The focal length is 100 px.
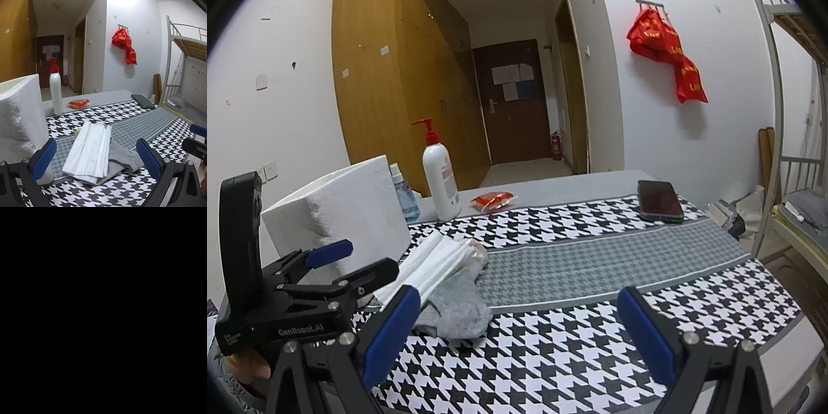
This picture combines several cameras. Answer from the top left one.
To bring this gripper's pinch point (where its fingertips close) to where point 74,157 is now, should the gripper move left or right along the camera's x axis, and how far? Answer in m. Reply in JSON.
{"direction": "left", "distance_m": 0.040}

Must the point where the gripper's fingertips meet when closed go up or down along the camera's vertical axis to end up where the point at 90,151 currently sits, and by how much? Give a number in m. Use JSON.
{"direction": "down", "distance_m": 0.045}

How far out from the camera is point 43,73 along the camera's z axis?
303.1 cm

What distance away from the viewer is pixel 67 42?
118.79 inches

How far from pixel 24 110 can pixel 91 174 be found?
0.13 meters

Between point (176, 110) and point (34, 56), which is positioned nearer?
point (176, 110)

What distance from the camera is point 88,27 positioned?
1.52 metres

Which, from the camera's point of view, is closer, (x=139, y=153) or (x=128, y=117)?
(x=139, y=153)

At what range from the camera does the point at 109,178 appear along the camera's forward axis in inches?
5.15

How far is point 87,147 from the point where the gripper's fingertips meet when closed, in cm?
6.3

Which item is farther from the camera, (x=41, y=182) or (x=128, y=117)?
(x=128, y=117)

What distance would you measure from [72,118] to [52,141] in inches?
8.85

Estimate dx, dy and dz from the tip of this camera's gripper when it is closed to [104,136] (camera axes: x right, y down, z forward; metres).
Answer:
(0.013, 0.024, 0.067)

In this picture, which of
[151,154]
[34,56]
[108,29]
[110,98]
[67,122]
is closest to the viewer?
[151,154]

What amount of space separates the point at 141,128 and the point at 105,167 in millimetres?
192

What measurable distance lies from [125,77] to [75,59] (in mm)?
1642

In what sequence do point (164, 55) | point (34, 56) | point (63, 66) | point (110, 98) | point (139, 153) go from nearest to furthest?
1. point (139, 153)
2. point (110, 98)
3. point (164, 55)
4. point (34, 56)
5. point (63, 66)

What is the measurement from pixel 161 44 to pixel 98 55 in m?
1.70

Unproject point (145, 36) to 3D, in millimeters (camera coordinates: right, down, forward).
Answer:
(851, -1327, 1474)

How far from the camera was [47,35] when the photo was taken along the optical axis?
8.263ft

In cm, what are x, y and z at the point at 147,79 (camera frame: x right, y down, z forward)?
(95.8, -52.0, 193.1)

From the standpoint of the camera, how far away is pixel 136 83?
1.79 meters

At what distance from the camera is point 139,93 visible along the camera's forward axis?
6.350ft

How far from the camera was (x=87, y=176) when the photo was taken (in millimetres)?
122

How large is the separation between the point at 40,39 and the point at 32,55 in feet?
3.35

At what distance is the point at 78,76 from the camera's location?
2.70 m

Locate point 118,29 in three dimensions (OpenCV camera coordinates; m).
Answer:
(0.252, -1.139, 1.171)
